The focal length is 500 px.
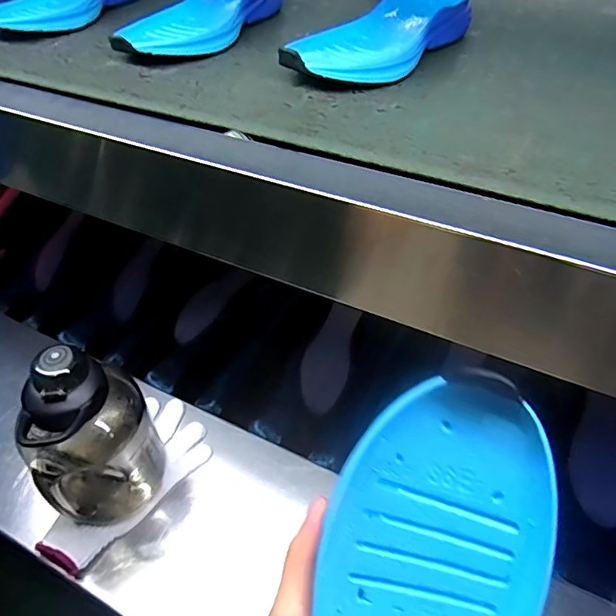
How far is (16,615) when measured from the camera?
1.285 meters

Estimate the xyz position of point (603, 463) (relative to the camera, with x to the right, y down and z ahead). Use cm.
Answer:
(38.1, 20.0, 65.9)

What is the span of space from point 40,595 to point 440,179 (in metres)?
1.503

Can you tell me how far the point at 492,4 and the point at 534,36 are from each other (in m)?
0.116

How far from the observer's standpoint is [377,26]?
1.643ft

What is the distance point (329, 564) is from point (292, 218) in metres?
0.593

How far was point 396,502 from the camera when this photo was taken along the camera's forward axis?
23.4cm

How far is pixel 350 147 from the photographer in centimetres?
37.5

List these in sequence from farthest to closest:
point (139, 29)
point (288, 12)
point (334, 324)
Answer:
1. point (334, 324)
2. point (288, 12)
3. point (139, 29)

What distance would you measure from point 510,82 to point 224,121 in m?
0.262

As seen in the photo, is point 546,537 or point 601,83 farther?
point 601,83

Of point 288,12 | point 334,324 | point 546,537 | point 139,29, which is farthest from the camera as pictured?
point 334,324

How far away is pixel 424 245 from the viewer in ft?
2.490

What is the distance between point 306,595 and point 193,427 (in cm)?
46.2

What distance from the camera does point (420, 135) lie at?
0.382m

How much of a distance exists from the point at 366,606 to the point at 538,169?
0.949ft

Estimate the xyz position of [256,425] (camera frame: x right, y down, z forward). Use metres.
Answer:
(-0.074, 0.167, 0.720)

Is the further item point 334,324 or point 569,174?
point 334,324

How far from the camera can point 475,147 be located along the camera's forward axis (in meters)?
0.366

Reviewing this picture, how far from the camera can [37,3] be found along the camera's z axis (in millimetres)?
572

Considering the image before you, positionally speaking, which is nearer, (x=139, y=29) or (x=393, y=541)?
(x=393, y=541)

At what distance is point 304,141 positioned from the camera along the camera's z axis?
0.381 m

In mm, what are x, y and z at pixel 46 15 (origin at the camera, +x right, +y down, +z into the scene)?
(-306, -342, 559)
